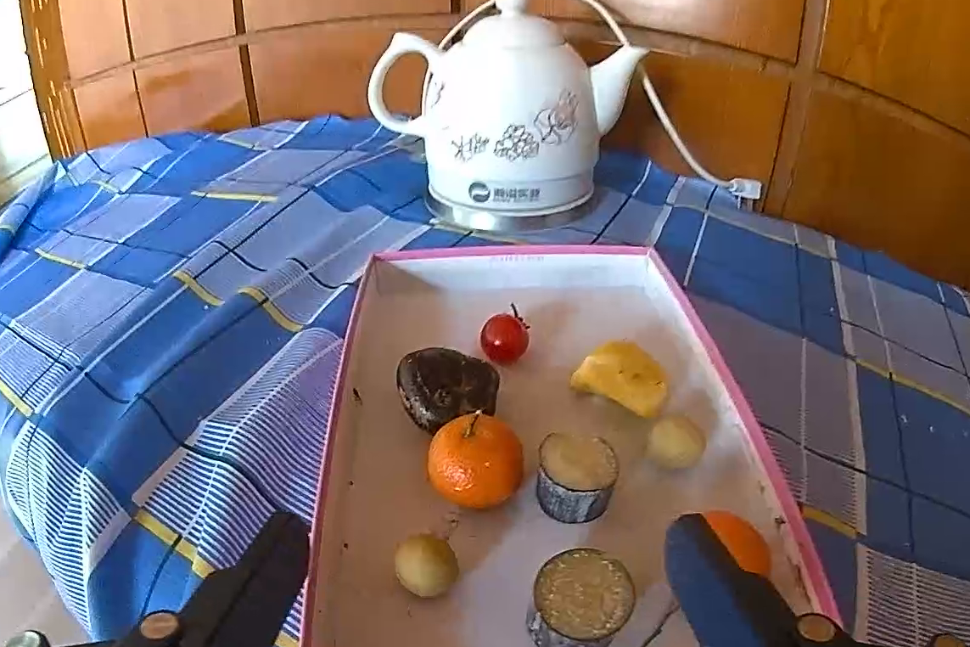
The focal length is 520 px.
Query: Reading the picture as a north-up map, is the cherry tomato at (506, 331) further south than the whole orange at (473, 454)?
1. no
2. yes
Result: 1
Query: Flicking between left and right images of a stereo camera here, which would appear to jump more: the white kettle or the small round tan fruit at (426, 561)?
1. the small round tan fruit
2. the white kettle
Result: 1
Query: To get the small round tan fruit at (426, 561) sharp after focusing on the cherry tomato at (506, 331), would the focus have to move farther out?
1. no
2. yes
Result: 1
